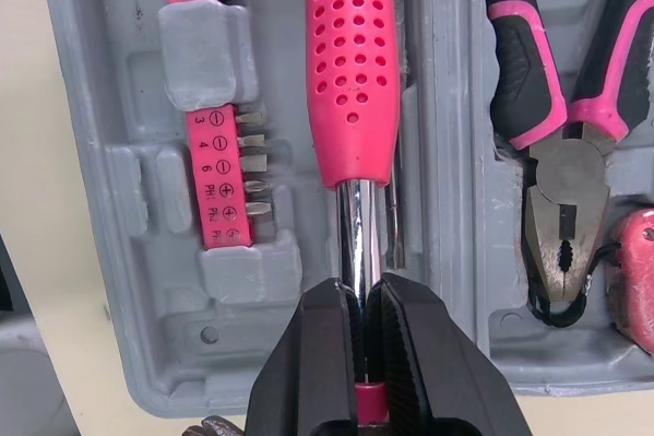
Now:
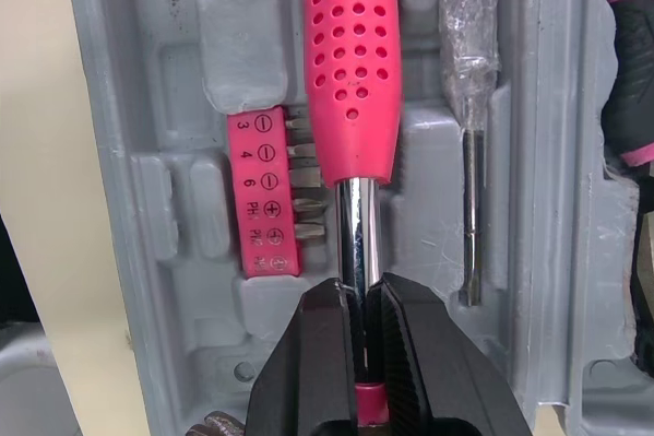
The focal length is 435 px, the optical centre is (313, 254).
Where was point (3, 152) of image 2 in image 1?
out of view
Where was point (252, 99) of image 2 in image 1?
[206, 99]
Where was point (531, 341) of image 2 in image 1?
[444, 295]
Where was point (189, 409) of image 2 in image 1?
[161, 368]
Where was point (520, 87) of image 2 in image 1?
[422, 87]
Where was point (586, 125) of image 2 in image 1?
[476, 117]
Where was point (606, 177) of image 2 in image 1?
[497, 159]
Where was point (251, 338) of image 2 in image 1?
[214, 303]
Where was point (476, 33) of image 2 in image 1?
hidden
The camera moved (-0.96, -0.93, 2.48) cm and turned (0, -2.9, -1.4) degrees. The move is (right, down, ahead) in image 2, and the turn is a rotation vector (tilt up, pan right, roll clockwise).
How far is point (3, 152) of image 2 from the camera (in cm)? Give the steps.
In image 1: out of view, so can't triangulate
Depth by eye ≈ 13.8 cm
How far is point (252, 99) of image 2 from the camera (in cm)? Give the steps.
In image 1: (206, 99)
Lens distortion: small
Without the rotation = (206, 99) rotated by (0, 2.9, 1.4) degrees = (233, 98)
Shift in x = 233 - 252 = -19 px
Pixels from centre = 233 - 313 = -80 px
Depth = (focal length · move right - pixels from centre · move ahead) / shift = (435 · (-0.96) - (-80) · 2.48) / (-19) = (-417.6 - (-198.4)) / (-19) = -219.2 / (-19) = 11.5 cm
